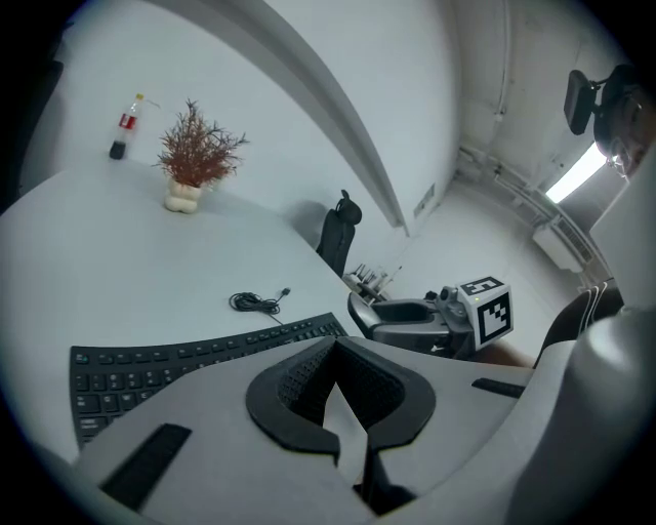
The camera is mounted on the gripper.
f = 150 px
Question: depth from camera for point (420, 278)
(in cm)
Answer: The depth is 258.5 centimeters.

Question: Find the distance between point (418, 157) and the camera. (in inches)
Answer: Roughly 48.1 inches.

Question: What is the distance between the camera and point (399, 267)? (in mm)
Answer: Around 2843 millimeters.

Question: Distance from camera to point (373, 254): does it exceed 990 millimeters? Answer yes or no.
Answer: Yes.

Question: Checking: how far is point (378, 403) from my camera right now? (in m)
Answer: Depth: 0.058 meters.

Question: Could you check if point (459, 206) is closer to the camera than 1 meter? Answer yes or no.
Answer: No.

